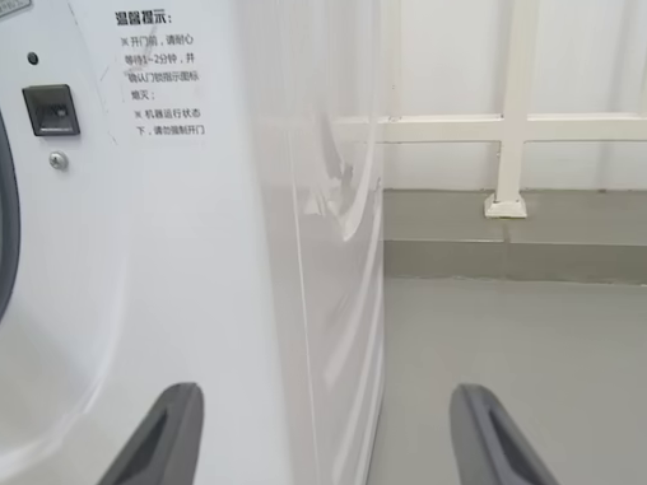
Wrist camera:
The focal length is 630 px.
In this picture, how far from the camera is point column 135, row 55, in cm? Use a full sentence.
Point column 135, row 55 appears at a camera distance of 23.4 cm.
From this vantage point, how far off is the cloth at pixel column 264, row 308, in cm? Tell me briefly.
I don't see the cloth anywhere in the frame.
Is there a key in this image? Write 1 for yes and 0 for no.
0
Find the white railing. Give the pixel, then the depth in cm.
column 511, row 124, 101.4 cm
